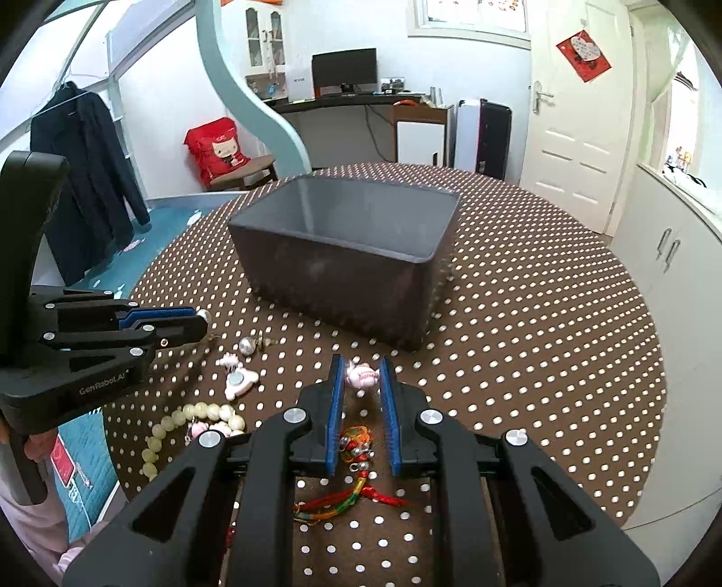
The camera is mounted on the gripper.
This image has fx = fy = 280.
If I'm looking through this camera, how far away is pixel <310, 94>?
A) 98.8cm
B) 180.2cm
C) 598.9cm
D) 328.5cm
B
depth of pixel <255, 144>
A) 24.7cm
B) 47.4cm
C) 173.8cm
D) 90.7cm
C
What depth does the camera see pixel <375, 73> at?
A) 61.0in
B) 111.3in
A
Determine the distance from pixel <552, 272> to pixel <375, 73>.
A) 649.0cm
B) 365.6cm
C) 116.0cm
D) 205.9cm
D
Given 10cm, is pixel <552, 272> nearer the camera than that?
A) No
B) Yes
A
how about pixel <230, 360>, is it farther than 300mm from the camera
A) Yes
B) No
B
